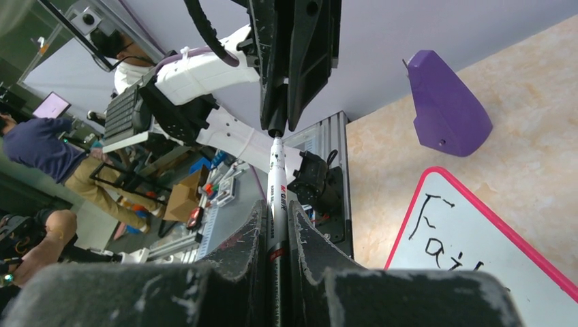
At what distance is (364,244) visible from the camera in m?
0.563

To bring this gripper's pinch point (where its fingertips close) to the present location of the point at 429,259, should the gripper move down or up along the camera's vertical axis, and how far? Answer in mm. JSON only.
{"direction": "down", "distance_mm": 82}

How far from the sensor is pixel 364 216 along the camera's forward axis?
599mm

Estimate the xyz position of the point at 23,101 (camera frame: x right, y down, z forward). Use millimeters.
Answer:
(-2968, -719, 3252)

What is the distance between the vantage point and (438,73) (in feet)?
1.523

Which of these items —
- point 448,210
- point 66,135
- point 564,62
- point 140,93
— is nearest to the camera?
point 448,210

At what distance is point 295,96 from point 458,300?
176mm

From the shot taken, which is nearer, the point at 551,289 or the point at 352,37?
the point at 551,289

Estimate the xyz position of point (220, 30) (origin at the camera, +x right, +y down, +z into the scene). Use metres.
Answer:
(-0.164, -0.321, 0.698)

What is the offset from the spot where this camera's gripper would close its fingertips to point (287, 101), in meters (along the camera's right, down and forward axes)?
(0.003, -0.064, 0.051)

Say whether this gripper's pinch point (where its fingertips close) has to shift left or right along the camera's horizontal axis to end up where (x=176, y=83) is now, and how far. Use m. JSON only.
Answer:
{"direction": "left", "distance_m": 0.161}

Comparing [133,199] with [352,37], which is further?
[133,199]

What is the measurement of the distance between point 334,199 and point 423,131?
0.745 feet

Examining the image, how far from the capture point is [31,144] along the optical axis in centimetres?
243.6

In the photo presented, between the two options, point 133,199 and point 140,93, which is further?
point 133,199

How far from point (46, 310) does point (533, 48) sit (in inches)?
30.90

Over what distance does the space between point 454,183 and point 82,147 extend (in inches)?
144.83

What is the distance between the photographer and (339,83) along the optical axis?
789mm

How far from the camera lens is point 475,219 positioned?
10.05 inches

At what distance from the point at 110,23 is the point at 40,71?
3.338 meters

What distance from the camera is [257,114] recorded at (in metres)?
0.888

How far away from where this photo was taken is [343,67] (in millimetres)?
751

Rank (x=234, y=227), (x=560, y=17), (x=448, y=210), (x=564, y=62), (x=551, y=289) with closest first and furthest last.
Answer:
1. (x=551, y=289)
2. (x=448, y=210)
3. (x=564, y=62)
4. (x=560, y=17)
5. (x=234, y=227)

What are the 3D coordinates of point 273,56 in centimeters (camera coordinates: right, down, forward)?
(-1.0, -7.2, 19.6)

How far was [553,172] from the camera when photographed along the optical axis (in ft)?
1.415

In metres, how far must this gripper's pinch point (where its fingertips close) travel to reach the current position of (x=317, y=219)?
0.524

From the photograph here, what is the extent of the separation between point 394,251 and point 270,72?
0.984 feet
